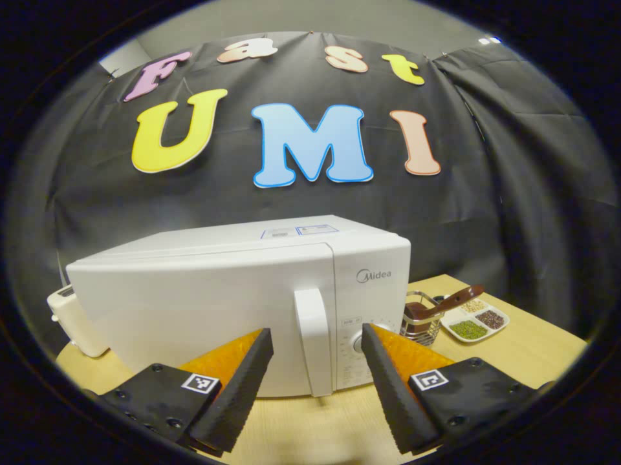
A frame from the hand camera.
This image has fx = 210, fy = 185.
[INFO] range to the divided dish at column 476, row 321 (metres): 0.308
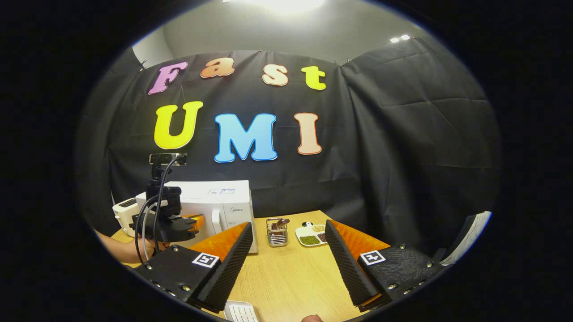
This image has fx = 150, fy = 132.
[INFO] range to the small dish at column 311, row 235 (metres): 0.521
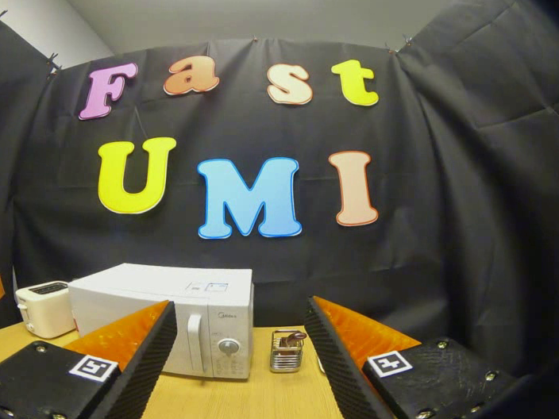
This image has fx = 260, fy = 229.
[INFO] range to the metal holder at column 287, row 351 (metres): 0.508
